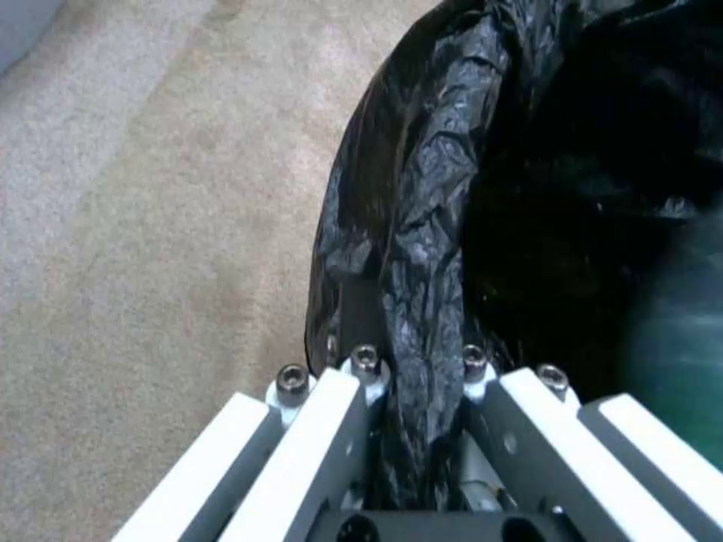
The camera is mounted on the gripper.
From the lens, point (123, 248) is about 39.8 centimetres away.
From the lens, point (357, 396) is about 8.5 centimetres away.
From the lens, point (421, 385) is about 9.1 centimetres away.
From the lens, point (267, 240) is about 47.3 centimetres away.
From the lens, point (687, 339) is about 20.1 centimetres away.
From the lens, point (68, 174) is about 40.8 centimetres away.
